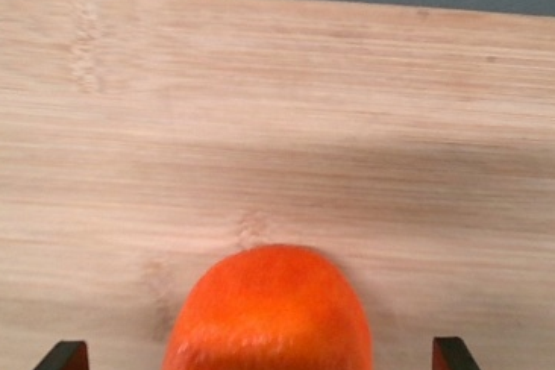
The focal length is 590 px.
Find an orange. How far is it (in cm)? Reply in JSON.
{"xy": [267, 361], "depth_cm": 16.5}
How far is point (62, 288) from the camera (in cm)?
22.0
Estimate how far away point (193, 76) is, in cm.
19.8
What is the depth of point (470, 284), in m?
0.212
